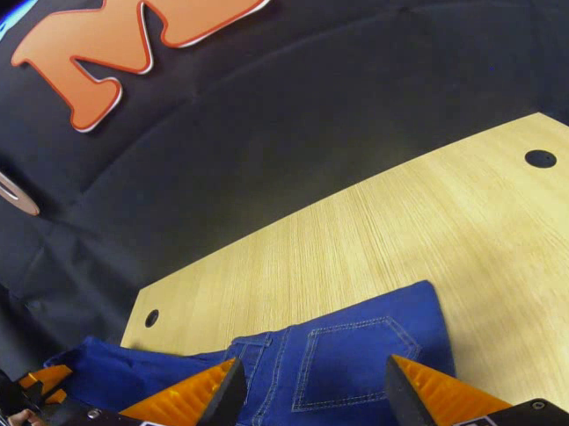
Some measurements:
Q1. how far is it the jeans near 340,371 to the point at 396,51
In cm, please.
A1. Roughly 47.3 centimeters.

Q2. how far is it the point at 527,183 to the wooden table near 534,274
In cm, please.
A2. Roughly 17.4 centimeters.

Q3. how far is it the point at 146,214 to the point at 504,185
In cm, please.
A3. Roughly 64.8 centimeters.

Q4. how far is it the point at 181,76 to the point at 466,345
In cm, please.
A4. Roughly 52.1 centimeters.

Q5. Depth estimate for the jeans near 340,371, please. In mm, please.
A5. Looks like 222 millimeters.

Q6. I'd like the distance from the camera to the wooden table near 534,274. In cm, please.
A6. 21.3 centimeters or so.

